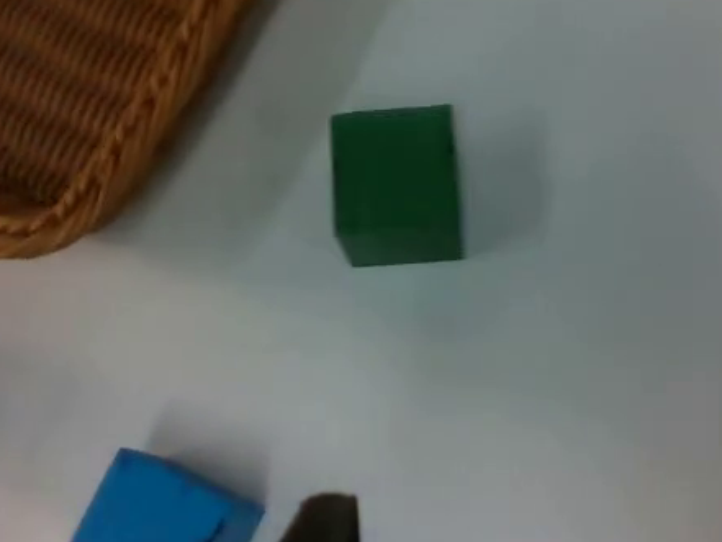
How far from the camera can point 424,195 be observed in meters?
0.381

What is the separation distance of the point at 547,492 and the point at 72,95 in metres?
0.270

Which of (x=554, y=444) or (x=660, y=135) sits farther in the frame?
(x=660, y=135)

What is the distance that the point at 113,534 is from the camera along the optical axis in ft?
1.182

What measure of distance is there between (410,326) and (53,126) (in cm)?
18.4

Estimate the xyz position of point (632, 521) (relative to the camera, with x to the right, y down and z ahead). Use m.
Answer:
(0.105, 0.097, 0.381)

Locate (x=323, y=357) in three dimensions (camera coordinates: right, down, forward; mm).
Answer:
(-16, 36, 418)

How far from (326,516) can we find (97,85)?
38.3cm

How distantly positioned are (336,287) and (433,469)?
0.087 metres

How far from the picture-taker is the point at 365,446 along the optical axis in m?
0.405

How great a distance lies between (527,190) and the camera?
1.396 ft

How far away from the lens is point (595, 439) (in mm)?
392

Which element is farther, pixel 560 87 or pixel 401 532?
pixel 560 87

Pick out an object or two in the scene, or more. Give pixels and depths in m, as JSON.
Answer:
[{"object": "green cube", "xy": [397, 187], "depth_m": 0.384}, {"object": "blue cube", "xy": [161, 539], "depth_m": 0.357}]

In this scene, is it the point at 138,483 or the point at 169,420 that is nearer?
the point at 138,483

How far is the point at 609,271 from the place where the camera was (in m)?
0.410

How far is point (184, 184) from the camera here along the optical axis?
0.450 meters

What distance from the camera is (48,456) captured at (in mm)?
424
